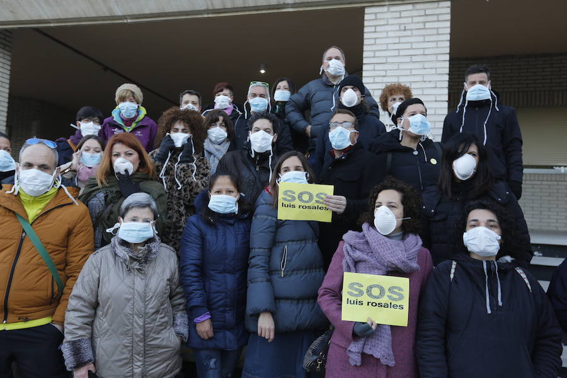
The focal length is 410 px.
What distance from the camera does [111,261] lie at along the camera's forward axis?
110 inches

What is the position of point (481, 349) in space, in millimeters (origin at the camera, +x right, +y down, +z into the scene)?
(1090, 889, 2287)

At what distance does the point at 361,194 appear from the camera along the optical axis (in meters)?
3.22

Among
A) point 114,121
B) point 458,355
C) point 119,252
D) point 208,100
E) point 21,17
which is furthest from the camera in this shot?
point 208,100

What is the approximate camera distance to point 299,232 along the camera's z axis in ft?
9.74

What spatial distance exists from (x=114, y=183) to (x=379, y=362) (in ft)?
7.67

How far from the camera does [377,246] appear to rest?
8.20 ft

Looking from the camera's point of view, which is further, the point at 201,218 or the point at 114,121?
the point at 114,121

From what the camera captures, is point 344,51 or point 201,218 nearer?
point 201,218

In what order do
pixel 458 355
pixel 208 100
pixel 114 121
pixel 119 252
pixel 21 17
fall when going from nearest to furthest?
pixel 458 355 < pixel 119 252 < pixel 114 121 < pixel 21 17 < pixel 208 100

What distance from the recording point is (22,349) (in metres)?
2.75

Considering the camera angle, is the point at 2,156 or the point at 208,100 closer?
the point at 2,156

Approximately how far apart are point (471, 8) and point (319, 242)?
5374 millimetres

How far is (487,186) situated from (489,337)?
112 cm

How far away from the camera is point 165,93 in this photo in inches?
507

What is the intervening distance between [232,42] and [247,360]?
722 cm

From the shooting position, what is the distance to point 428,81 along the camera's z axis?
223 inches

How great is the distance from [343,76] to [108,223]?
9.87ft

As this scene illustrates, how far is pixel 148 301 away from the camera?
2754 millimetres

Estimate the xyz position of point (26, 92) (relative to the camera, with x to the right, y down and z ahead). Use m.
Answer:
(-8.45, -3.18, 13.63)

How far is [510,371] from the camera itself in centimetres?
225

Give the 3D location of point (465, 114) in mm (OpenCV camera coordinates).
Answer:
(1757, -713, 3992)

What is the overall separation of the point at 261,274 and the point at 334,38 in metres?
6.37
